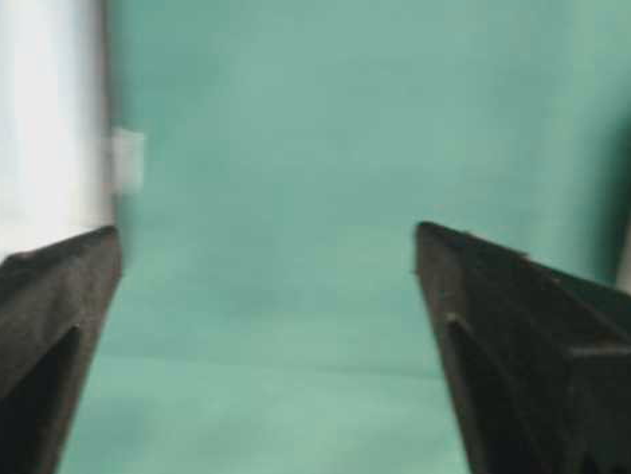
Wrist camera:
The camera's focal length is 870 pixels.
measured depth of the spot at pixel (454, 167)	37.2 cm
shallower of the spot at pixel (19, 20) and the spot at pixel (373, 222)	the spot at pixel (19, 20)
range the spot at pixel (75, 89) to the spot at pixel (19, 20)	2.3 cm
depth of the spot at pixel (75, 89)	20.4 cm
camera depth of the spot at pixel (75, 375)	14.0 cm
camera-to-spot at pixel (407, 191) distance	37.6 cm
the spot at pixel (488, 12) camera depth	34.6 cm
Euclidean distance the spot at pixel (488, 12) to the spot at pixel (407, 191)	8.0 cm
